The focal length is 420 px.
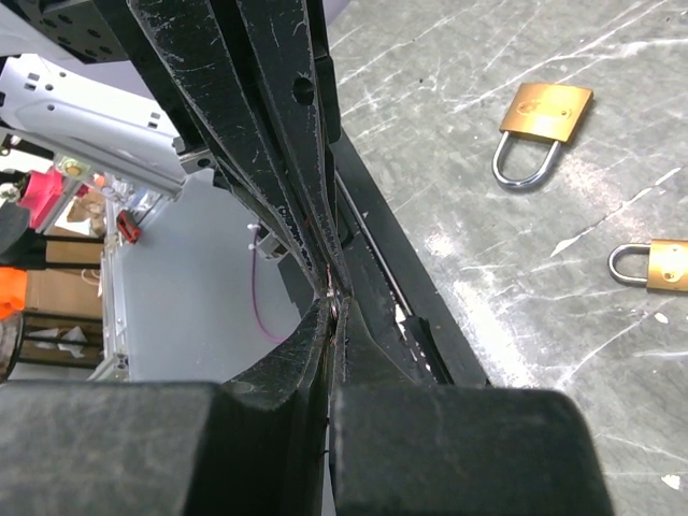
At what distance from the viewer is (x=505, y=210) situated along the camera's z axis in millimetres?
394

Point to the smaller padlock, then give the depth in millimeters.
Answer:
[663, 264], 298 millimeters

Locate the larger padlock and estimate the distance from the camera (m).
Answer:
(543, 127), 0.378 m

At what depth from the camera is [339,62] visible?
611mm

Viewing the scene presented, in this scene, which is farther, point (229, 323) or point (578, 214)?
point (229, 323)

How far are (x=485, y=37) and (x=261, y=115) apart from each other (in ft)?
1.356

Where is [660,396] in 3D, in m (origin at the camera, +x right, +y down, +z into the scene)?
(0.213, 0.097, 0.288)

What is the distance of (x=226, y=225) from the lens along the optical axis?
2.173 ft

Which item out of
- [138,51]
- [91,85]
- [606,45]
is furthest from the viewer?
[91,85]

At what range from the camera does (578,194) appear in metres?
0.358

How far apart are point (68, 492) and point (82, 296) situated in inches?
98.25

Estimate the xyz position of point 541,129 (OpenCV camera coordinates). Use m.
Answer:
(0.171, -0.114, 0.379)

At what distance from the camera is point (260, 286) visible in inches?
22.50

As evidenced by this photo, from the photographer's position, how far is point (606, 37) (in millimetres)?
381

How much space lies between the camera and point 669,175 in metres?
0.321

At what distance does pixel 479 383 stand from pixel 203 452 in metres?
0.374

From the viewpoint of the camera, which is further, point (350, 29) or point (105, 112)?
point (350, 29)

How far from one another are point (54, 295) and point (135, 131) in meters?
2.048

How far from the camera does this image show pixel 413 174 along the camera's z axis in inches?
18.60
